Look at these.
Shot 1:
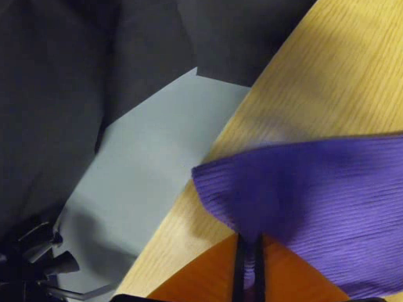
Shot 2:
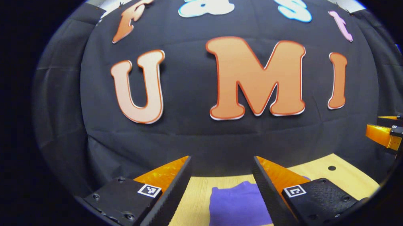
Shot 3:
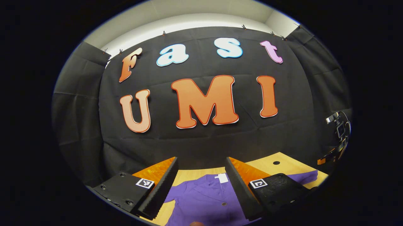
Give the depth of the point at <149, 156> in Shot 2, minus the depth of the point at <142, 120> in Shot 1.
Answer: -20.2 in
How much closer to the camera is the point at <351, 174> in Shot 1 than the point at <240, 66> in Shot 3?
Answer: 16.3 in
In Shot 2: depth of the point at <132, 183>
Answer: 2.8 in
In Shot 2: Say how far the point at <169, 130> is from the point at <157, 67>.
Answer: 6.9 in
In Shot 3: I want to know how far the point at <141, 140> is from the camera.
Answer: 25.5 in
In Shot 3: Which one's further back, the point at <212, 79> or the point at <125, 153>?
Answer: The point at <125, 153>
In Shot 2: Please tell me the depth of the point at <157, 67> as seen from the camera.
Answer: 10.6 in
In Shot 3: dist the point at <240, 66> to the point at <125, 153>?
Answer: 47.7 in
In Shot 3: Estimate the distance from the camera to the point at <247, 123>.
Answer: 23.4 in
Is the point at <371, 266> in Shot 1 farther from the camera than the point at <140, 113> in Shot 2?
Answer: Nope
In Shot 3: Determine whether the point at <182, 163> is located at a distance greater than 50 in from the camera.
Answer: Nope
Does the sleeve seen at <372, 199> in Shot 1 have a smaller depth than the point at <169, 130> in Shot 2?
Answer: Yep
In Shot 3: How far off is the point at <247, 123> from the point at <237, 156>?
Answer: 11.4 in
